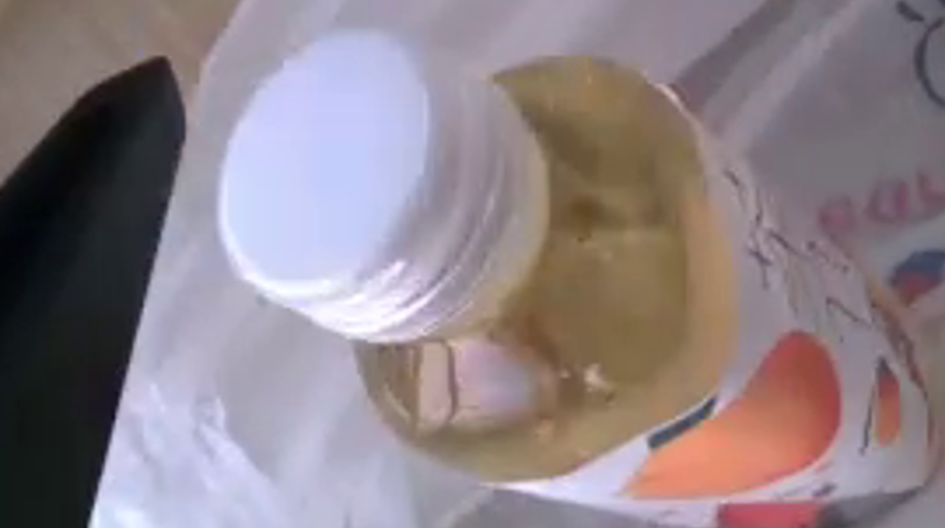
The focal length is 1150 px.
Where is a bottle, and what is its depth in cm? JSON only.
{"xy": [631, 347], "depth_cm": 17.4}
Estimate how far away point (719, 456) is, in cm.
19.3
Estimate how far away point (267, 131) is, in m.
0.165
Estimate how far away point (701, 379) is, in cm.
17.5
